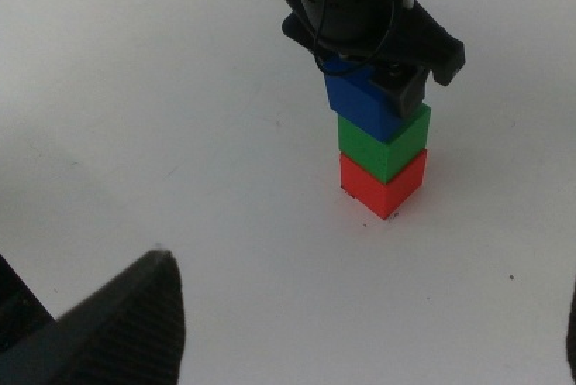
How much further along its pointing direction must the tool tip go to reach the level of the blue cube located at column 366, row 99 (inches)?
11.2
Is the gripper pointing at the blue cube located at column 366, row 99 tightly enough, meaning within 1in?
Nope.
